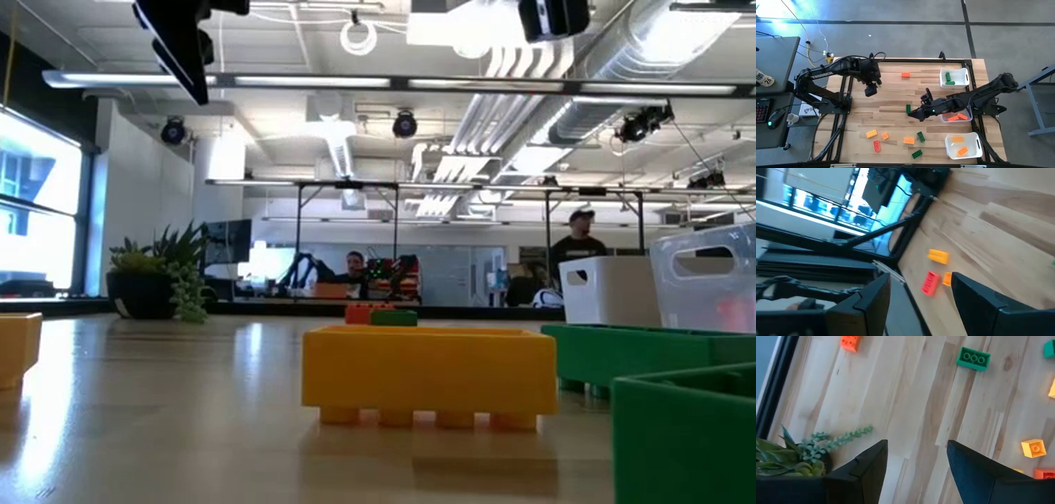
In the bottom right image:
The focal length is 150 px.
fingertip move to the small potted plant near (798,458) - left: 19.8 cm / down: 9.3 cm / forward: 12.5 cm
